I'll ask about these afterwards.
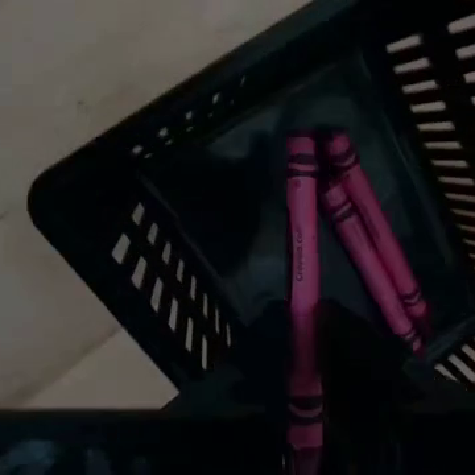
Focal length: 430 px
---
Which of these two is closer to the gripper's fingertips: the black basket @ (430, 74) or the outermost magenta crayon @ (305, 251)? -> the outermost magenta crayon
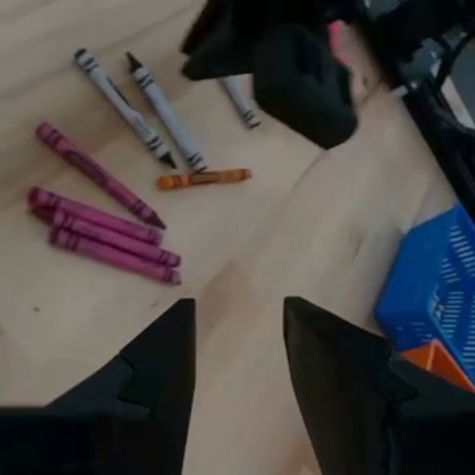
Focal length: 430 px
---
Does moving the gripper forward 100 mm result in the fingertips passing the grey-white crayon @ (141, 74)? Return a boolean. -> false
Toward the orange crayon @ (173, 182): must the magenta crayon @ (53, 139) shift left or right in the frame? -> right
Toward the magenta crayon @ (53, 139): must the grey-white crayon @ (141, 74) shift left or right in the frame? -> left
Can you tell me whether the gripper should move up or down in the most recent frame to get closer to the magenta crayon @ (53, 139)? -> up
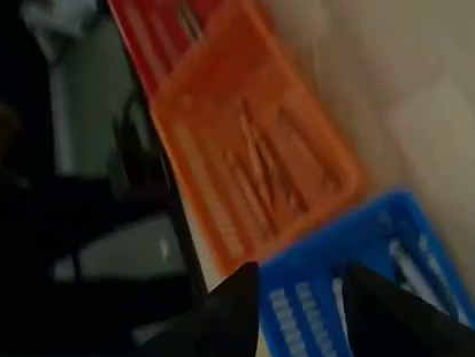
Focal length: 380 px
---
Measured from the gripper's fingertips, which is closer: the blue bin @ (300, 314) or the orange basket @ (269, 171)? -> the blue bin
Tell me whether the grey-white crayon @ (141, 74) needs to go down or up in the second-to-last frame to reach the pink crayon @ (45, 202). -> down
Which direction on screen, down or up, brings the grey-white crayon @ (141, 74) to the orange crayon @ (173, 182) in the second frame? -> down
